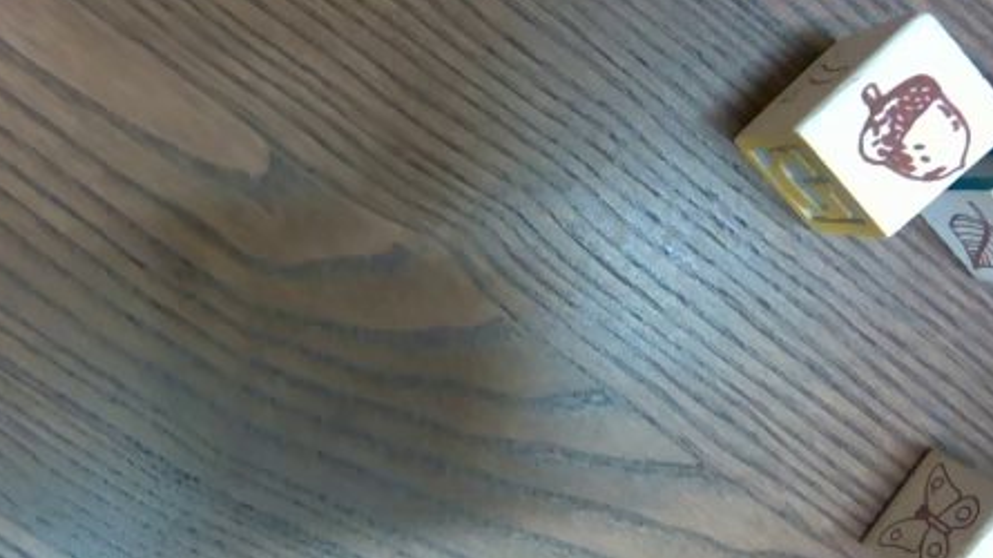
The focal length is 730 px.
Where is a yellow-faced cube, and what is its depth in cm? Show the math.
Pixel: (891, 114)
Edges: (816, 60), (936, 196)
Size in the image = sqrt((936 - 816)^2 + (196 - 60)^2) = 181 px
True size ≈ 3.7 cm
Distance = focal length * true size / size in the image = 730 * 3.7 / 181 = 14.9 cm
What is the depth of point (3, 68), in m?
0.17
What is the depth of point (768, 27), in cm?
16.3
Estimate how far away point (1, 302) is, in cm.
18.2
